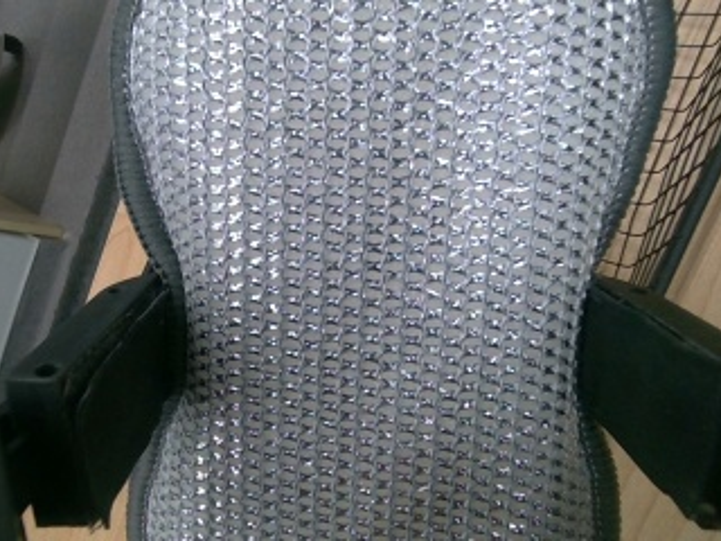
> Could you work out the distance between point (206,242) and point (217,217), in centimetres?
0.5 cm
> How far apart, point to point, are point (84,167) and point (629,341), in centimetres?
144.1 cm
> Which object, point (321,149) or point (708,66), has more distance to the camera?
Point (708,66)
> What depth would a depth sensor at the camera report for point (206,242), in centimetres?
7.9 cm
